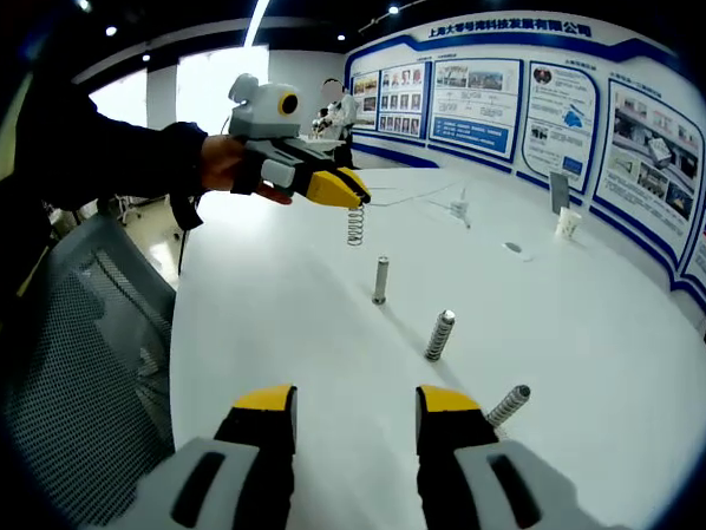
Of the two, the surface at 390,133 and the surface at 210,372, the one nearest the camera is the surface at 210,372.
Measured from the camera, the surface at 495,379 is 19.6 cm away.
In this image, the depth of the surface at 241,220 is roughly 49.7 cm.
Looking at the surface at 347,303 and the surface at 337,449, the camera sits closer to the surface at 337,449.
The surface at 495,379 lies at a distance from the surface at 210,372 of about 27.7 cm.
